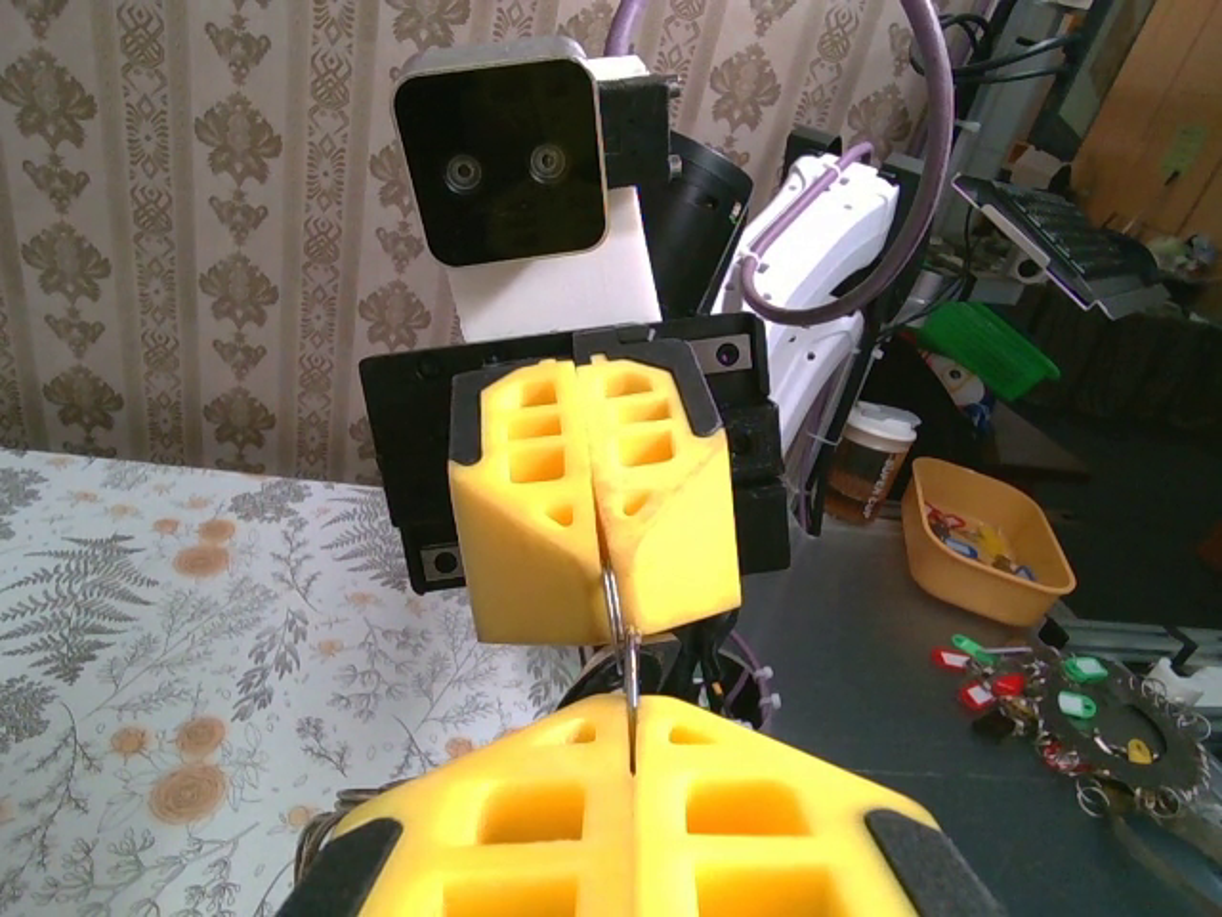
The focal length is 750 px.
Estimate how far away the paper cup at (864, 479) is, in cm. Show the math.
Actual size ≈ 14.2 cm
Endpoints: (851, 520), (888, 407)
Apparent size = √((888 - 851)² + (520 - 407)²) = 119 px
Depth = focal length · actual size / apparent size = 750 · 14.2 / 119 = 89.5 cm
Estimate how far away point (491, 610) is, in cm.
12.6
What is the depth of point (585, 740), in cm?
8.1
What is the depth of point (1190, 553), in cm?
278.8
